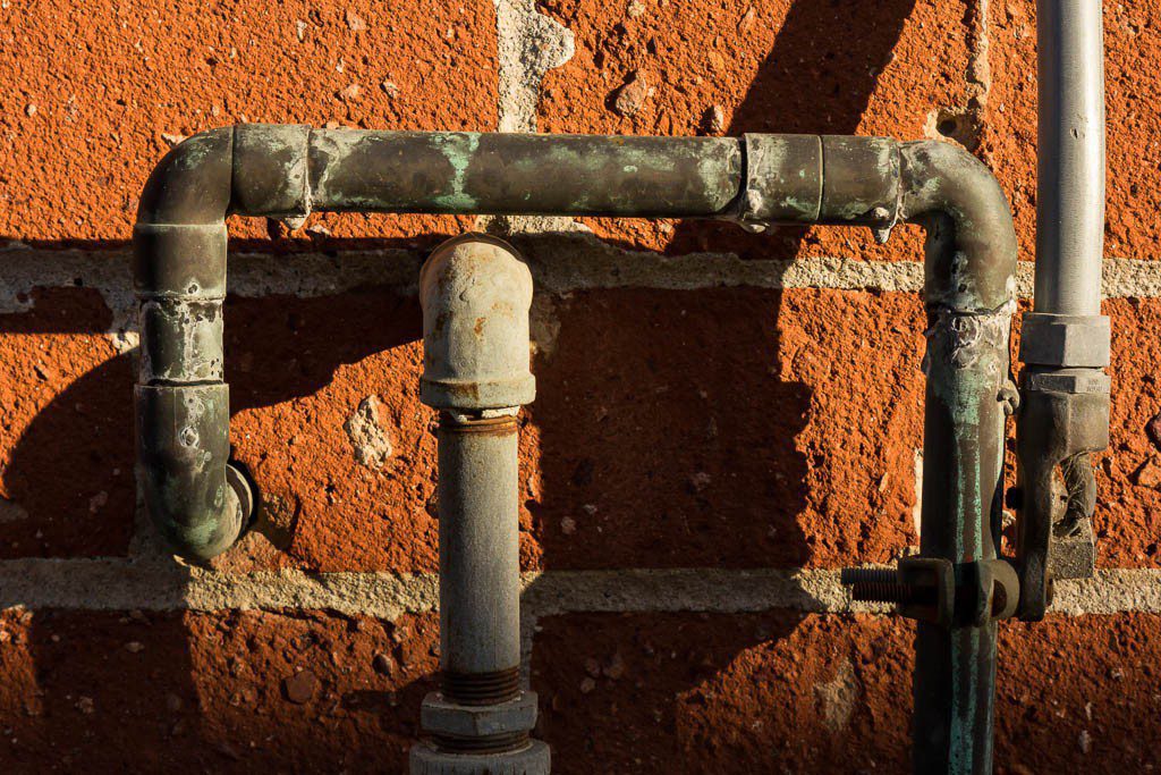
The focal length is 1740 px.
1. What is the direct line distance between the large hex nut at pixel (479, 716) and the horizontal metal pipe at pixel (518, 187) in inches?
4.5 inches
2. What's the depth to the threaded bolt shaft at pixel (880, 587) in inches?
14.9 inches
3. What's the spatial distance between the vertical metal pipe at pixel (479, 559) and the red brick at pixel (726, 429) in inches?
3.0 inches
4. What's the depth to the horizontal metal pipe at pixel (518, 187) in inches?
14.7 inches
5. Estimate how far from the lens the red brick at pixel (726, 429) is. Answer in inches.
16.5 inches
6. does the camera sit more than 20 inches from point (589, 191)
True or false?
false
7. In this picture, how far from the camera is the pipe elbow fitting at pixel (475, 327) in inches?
14.6 inches
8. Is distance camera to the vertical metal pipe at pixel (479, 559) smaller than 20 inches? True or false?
true
